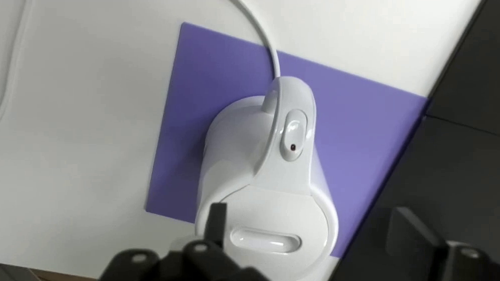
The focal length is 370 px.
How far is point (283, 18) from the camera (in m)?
0.392
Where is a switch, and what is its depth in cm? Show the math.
Pixel: (295, 132)
Edge pixels: (289, 161), (299, 110)
Apparent size = sqrt((299 - 289)^2 + (161 - 110)^2) = 52 px
Real size ≈ 4.0 cm
Depth = focal length * real size / apparent size = 370 * 4.0 / 52 = 28.5 cm
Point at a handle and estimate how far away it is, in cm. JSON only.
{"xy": [293, 97], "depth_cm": 28.7}
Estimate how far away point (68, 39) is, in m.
0.409
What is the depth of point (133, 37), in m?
0.407
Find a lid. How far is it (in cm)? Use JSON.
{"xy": [276, 220], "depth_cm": 30.4}
